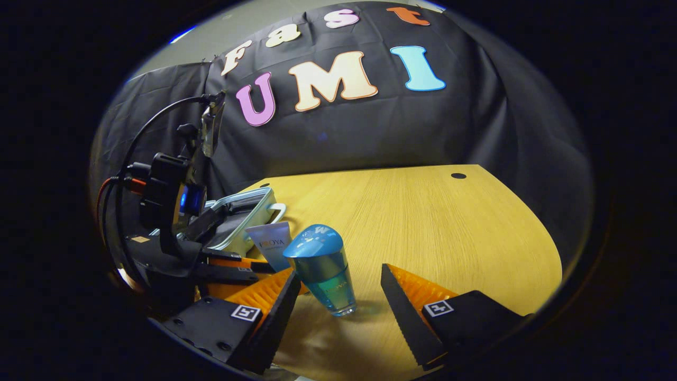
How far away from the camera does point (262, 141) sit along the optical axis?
0.848 m

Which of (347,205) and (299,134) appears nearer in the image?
(347,205)

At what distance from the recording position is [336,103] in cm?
63.9

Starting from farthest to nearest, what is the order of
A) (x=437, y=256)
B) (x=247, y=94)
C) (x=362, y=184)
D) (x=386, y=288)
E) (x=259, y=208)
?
(x=247, y=94), (x=362, y=184), (x=259, y=208), (x=437, y=256), (x=386, y=288)

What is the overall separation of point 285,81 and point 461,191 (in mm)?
914

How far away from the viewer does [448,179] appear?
1.593 ft

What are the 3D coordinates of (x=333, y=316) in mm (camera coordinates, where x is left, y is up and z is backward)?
(7, -180, -171)

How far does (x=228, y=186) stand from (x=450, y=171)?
1412 mm

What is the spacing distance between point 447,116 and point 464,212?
0.484m

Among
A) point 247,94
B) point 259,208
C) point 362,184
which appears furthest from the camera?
point 247,94

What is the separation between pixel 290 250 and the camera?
11.6 cm

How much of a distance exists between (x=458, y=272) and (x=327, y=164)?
28.47 inches

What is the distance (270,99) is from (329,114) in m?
0.354

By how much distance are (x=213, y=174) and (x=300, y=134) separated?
0.865m

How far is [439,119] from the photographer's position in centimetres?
53.9

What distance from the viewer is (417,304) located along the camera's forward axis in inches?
3.01

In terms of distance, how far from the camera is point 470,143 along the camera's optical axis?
1.757ft

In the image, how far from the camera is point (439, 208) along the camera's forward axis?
0.350 m

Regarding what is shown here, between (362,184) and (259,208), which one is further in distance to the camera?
(362,184)

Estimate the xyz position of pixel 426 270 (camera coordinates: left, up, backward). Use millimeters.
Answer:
(-132, -128, -208)

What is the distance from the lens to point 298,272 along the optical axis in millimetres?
119

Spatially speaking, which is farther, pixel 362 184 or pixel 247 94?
pixel 247 94

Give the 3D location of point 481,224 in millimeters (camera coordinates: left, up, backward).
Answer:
(-290, -67, -251)
